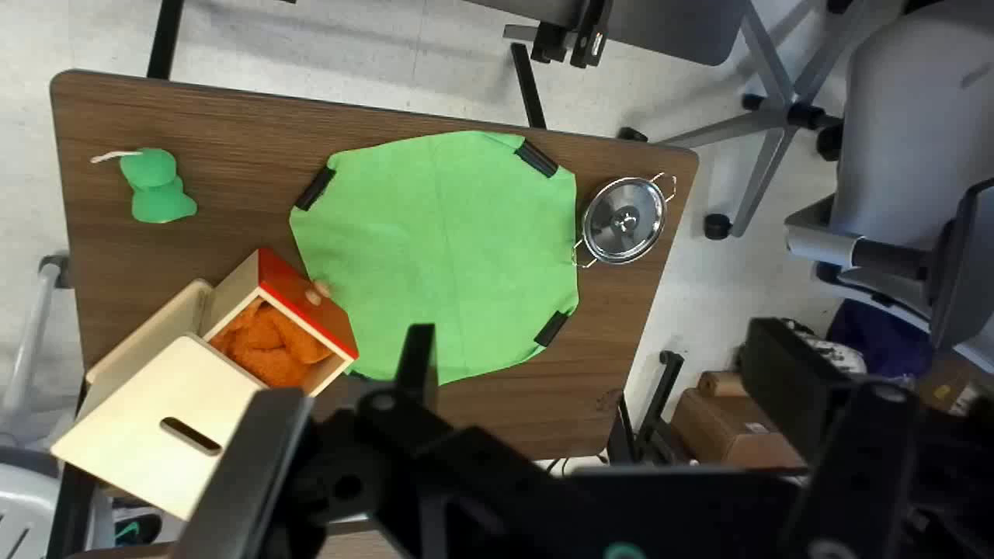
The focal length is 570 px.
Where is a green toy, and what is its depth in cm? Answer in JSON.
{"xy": [155, 187], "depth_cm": 48.6}
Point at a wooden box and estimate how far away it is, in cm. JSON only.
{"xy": [172, 404], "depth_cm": 48.0}
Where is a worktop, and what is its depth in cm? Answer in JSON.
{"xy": [248, 117], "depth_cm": 50.3}
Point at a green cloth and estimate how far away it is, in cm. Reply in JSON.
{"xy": [442, 257], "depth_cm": 61.1}
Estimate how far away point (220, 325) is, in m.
0.483
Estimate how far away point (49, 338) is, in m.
1.227
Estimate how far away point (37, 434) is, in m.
1.153
